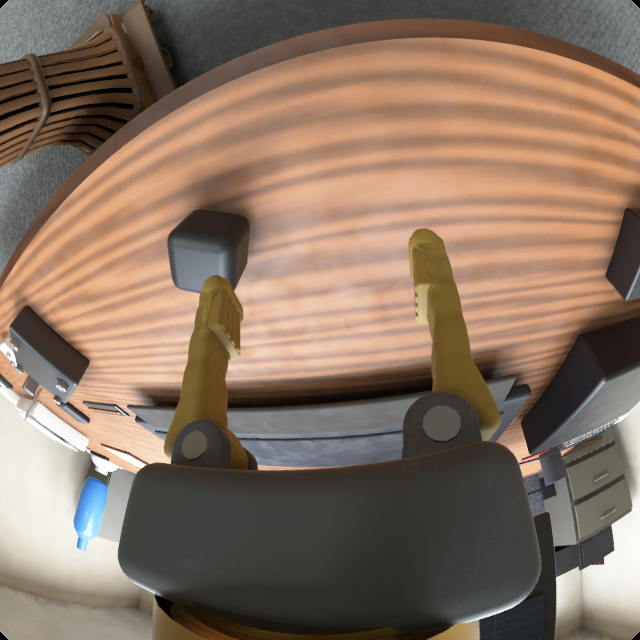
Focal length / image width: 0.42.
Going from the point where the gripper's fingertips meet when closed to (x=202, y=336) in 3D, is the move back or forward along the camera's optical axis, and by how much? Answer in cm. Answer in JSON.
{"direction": "back", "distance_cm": 3.0}

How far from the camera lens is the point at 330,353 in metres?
0.290

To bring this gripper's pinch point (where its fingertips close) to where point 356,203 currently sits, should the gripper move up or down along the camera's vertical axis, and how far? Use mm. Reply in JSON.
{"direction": "up", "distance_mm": 58}

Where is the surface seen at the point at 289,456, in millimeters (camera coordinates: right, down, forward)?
(-56, 249, 446)

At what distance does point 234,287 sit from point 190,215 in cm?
6.1

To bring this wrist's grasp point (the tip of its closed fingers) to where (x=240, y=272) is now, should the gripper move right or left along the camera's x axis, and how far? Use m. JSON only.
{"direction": "left", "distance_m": 0.056}

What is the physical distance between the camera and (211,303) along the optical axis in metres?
0.119

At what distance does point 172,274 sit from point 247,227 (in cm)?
6.2

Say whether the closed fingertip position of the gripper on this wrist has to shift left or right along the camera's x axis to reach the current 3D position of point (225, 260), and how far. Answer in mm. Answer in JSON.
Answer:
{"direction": "left", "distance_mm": 57}

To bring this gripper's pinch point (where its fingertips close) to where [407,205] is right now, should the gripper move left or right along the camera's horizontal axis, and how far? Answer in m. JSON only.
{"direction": "right", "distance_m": 0.062}

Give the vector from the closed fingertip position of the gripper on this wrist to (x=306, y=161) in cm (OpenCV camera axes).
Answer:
(-0.8, -8.0, 2.1)

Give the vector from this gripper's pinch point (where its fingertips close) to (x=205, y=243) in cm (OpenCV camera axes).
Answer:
(-6.8, -2.3, 1.4)

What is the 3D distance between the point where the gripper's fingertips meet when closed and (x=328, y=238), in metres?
0.072

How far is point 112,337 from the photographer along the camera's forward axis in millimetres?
302

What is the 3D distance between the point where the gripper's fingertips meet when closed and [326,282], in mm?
91

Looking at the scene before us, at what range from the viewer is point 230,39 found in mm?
478

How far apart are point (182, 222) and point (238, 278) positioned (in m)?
0.056

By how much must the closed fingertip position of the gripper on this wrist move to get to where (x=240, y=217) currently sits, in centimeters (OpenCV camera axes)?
(-5.5, -4.8, 3.9)

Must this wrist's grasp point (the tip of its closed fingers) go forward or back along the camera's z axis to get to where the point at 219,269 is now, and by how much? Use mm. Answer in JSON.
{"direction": "forward", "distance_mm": 25}

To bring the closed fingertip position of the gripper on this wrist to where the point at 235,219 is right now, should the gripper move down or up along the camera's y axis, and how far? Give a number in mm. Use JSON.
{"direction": "up", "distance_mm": 45}
